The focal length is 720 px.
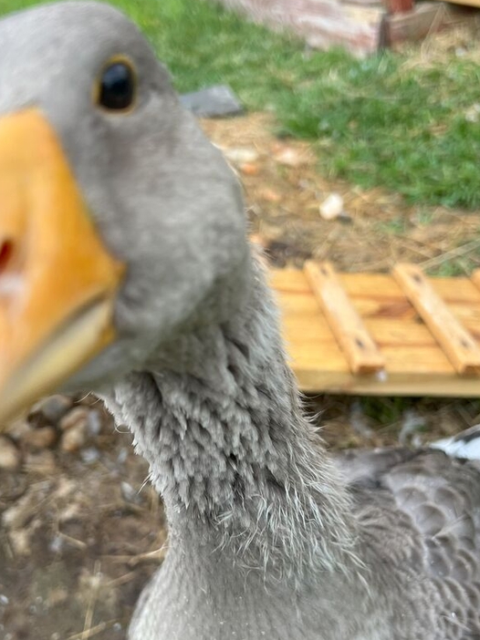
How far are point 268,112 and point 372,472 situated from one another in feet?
11.3

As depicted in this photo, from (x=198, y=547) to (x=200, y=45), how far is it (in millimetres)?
5479

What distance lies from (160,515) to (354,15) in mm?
4013

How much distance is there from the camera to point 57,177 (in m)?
0.56

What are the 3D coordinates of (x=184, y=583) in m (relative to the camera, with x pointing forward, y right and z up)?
(1.12, -0.09, -0.42)

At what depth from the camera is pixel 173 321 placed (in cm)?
67

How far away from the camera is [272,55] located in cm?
543

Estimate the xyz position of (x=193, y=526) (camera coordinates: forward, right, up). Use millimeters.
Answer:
(1006, -66, -295)

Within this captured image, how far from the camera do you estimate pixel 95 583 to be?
2.16 metres

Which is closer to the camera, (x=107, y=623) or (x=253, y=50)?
(x=107, y=623)

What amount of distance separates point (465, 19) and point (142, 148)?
17.1 ft

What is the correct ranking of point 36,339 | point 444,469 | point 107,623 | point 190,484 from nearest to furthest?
point 36,339 → point 190,484 → point 444,469 → point 107,623

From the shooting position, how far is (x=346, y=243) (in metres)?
3.49

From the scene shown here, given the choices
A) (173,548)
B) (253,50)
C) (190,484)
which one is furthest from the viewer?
(253,50)

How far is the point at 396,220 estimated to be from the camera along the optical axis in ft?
11.9

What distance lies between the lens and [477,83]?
14.9 ft

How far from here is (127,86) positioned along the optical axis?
66cm

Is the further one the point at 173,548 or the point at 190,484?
the point at 173,548

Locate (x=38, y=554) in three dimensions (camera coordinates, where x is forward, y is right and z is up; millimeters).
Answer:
(2230, -641, -748)

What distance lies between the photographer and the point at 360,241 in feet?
11.5

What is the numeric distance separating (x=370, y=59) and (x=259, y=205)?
6.07ft

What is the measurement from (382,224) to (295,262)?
20.9 inches
